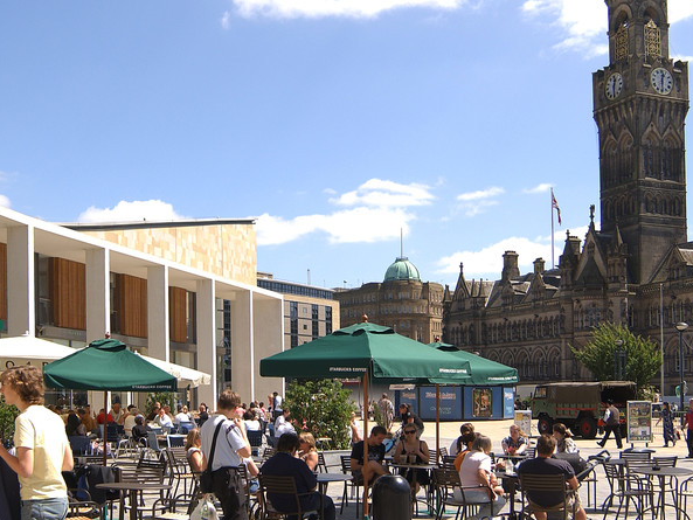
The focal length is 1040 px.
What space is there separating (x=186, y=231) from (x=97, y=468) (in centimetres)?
4024

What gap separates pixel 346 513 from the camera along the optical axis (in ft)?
49.3

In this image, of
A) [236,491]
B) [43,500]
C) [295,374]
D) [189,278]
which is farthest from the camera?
[189,278]

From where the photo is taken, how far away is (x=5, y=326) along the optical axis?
1425 inches

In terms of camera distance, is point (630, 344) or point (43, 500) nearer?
point (43, 500)

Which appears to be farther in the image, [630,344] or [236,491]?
[630,344]

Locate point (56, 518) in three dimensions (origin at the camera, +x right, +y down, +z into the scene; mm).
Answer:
(-1853, 1652, 6597)

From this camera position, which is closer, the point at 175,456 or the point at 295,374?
the point at 295,374

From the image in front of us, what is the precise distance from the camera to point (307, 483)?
11.2 m

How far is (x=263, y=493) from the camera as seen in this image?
507 inches

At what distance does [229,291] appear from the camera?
53.9 metres

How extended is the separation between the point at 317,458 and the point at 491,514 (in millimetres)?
3650

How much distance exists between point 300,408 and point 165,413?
6.02 m

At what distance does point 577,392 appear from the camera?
40.5m

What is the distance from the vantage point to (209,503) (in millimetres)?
9998

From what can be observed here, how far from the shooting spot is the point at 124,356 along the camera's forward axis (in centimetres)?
1354

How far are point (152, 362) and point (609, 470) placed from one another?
6712mm

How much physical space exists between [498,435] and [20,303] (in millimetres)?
20187

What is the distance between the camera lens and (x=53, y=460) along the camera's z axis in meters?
6.59

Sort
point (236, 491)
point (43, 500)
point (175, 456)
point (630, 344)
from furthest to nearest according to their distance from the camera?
point (630, 344) > point (175, 456) > point (236, 491) > point (43, 500)

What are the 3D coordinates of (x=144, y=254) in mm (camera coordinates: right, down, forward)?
(-8301, -239, 42397)

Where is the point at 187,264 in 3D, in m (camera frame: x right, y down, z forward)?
(-7.96, 0.23, 51.84)

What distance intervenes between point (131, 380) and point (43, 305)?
29.3 metres
